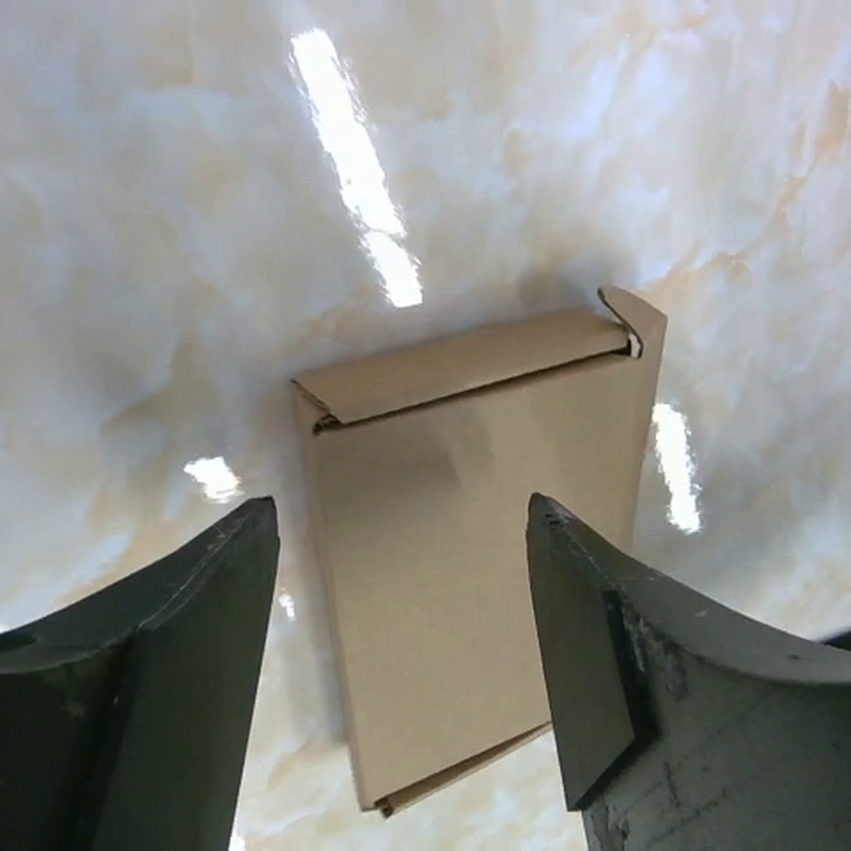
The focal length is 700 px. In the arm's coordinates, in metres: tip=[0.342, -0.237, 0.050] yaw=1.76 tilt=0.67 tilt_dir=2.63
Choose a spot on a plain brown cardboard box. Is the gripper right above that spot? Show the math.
Plain brown cardboard box: pixel (431, 438)
Spot straight below the gripper: (382, 498)
Offset right in the image ≈ 0.011 m
Offset up in the image ≈ 0.012 m
Image right, in the arm's axes = (cos(yaw), sin(yaw)) = (cos(1.76), sin(1.76)) = (-0.188, 0.982)
Image up, in the arm's axes = (-sin(yaw), cos(yaw)) = (-0.982, -0.188)
Move = offset right × image right + offset up × image up = 0.011 × (-0.188, 0.982) + 0.012 × (-0.982, -0.188) = (-0.014, 0.009) m
New position = tip + move = (0.342, -0.237) + (-0.014, 0.009) = (0.328, -0.228) m
Length of the move = √((-0.014)² + 0.009²) = 0.017 m
Lined up (within 0.02 m)? 0.017 < 0.02, so yes
